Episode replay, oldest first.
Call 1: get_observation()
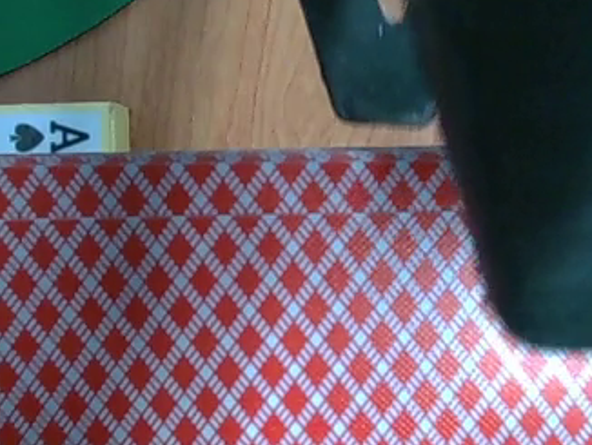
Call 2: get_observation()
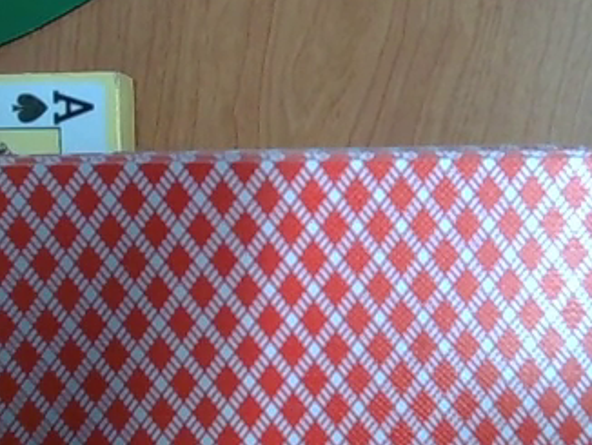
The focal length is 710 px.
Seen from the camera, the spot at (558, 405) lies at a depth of 0.064 m.
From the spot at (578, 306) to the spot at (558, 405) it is 0.009 m.
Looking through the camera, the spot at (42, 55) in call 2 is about 0.251 m away.
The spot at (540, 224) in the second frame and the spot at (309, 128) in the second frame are 0.186 m apart.
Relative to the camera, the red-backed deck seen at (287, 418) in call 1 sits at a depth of 0.063 m.
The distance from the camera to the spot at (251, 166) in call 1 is 0.062 m.
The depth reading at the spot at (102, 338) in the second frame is 0.062 m.
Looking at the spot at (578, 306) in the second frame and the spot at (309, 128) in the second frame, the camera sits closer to the spot at (578, 306) in the second frame.
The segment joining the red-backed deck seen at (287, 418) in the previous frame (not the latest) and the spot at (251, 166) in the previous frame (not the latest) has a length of 0.023 m.
